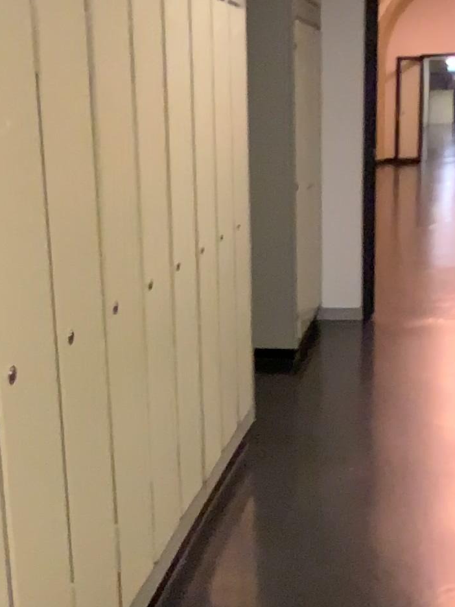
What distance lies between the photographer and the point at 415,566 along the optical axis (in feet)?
10.4

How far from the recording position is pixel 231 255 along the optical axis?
376 cm

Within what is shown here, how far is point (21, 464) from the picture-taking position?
186 centimetres

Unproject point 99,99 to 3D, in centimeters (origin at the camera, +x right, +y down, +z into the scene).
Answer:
(-28, -45, 229)

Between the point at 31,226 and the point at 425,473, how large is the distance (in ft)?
7.97

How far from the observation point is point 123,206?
2.46 meters

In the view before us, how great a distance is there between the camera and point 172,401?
2994mm

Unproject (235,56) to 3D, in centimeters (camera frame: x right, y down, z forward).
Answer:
(3, -88, 369)

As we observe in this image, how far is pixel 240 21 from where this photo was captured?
377 centimetres

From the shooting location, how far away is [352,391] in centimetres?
494

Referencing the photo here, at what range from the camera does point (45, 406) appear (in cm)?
197

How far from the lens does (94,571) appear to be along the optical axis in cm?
231

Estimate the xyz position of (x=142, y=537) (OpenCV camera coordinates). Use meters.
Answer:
(-0.23, 0.63, 2.74)
